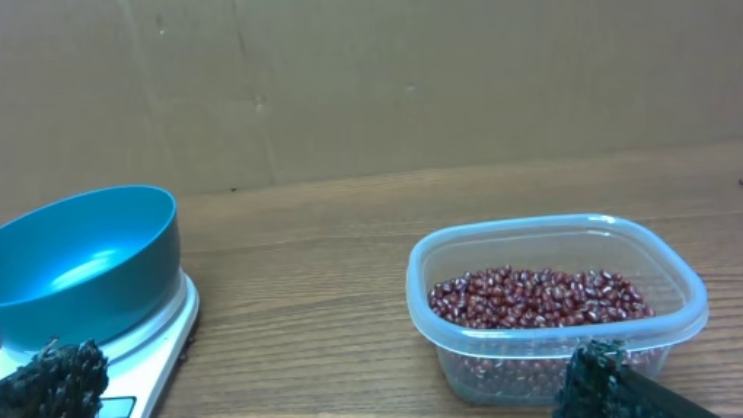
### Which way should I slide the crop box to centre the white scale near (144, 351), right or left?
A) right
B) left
B) left

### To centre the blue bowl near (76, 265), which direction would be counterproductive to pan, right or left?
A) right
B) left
A) right

